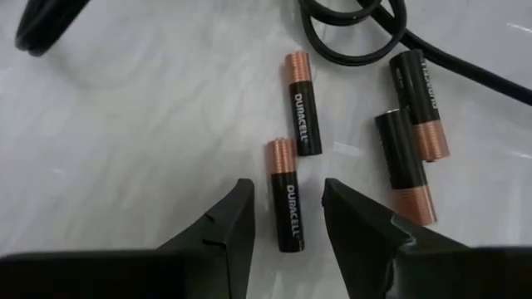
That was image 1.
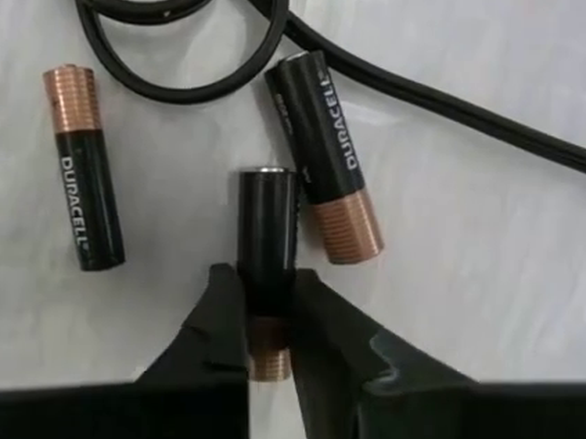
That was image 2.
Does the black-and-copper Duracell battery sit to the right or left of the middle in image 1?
Right.

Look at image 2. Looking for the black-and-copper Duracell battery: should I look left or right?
Left.

